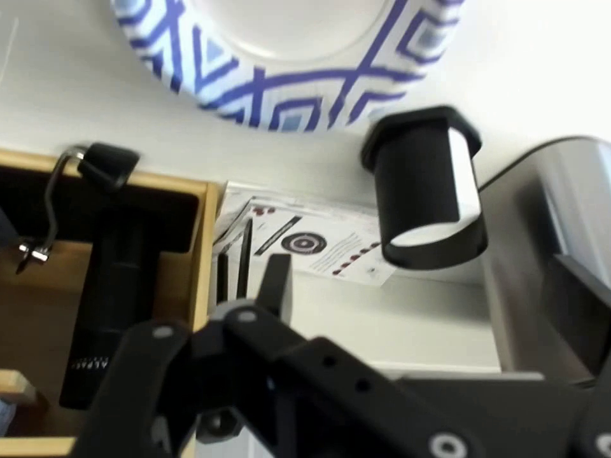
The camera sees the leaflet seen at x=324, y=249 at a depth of 0.455 meters.
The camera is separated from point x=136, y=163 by 0.327 meters.
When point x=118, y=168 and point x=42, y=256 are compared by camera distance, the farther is point x=42, y=256.
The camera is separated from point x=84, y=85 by 0.281 meters.
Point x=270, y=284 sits 0.135 meters from the camera.
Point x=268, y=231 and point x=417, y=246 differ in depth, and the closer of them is point x=417, y=246.
